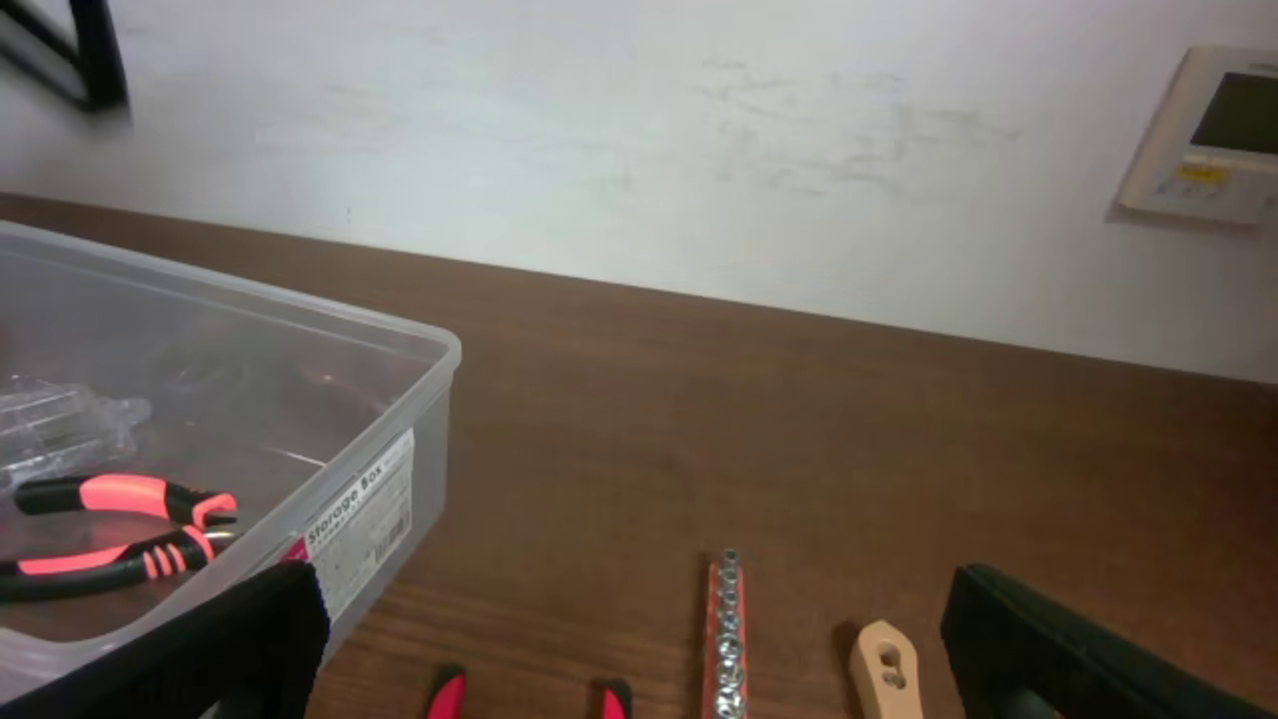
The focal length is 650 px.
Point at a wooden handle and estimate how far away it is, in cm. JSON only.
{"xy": [885, 658], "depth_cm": 28.2}
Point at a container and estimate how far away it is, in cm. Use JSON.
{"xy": [294, 382], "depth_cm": 34.1}
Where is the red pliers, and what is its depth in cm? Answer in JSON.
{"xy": [50, 578], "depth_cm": 25.8}
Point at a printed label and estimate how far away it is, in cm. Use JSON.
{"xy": [356, 532], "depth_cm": 24.5}
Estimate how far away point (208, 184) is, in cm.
64.0
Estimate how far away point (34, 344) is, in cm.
39.2
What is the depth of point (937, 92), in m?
0.520
